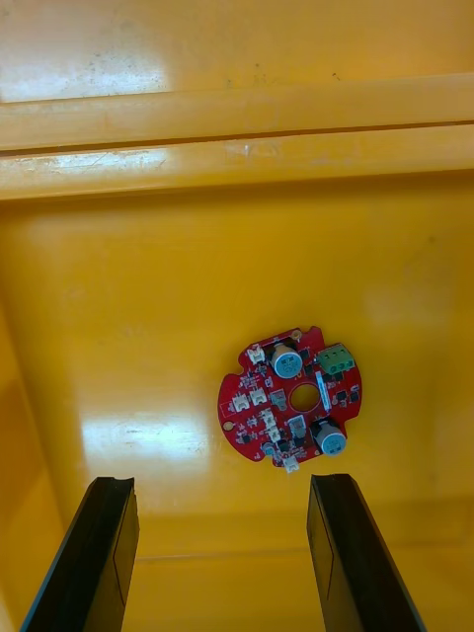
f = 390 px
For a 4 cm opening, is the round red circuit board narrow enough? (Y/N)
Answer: N
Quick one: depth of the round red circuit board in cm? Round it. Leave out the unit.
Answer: 23
